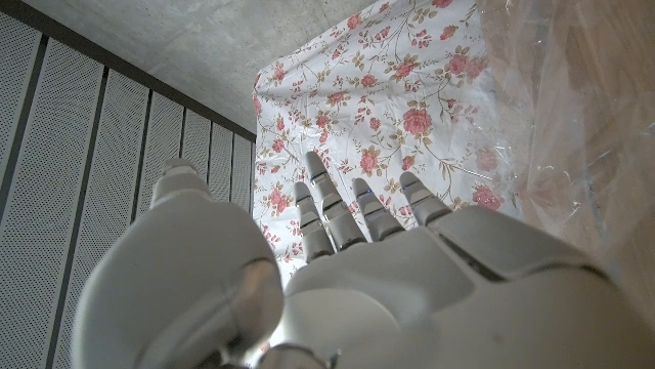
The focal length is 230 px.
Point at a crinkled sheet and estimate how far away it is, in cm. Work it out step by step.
Pixel: (376, 98)
Edge pixels: (256, 165), (494, 96)
Apparent span = √((494 − 256)² + (165 − 96)²) = 248 px
Real span ≈ 85.2 cm
Distance from the camera = focal length × real span ÷ apparent span = 230 × 85.2 ÷ 248 = 79.0 cm
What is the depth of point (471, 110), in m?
0.64
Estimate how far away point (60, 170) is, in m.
0.95
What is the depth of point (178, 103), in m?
1.45
